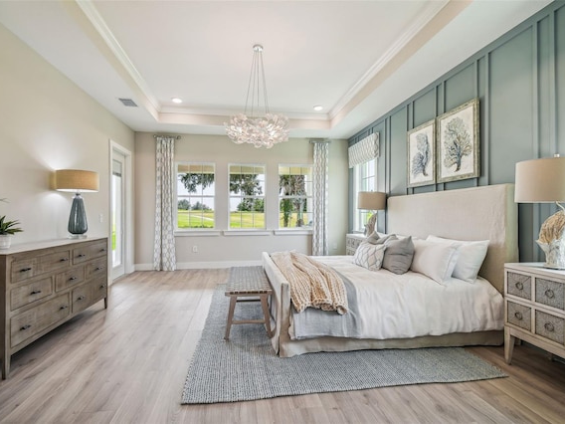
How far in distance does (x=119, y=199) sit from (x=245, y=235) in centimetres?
246

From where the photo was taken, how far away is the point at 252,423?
1.57 m

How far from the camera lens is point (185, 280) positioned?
4.82 m

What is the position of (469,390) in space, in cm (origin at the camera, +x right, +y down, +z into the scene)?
(122, 117, 192)

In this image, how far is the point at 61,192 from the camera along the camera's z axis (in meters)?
3.29

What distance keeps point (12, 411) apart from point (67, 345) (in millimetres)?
897

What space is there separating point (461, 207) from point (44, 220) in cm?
442

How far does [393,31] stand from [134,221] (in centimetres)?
523

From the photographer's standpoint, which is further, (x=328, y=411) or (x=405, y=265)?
(x=405, y=265)

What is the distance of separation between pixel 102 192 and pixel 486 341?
510cm

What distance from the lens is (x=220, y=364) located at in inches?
84.5

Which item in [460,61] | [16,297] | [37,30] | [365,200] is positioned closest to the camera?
[16,297]

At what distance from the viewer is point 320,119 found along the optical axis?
18.3 feet

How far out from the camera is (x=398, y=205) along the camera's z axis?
13.9 feet

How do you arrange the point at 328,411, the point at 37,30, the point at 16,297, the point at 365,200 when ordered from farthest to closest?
1. the point at 365,200
2. the point at 37,30
3. the point at 16,297
4. the point at 328,411

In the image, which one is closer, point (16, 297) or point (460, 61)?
point (16, 297)

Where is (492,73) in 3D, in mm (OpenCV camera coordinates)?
(2018, -1334, 2815)

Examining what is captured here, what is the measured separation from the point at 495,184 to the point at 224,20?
9.95 ft

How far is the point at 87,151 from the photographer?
383cm

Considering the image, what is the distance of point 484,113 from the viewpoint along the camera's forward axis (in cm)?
291

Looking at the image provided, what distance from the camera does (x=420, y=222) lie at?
3.70 m

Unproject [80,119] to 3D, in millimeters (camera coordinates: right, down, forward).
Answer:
(-2657, -1204, 3653)
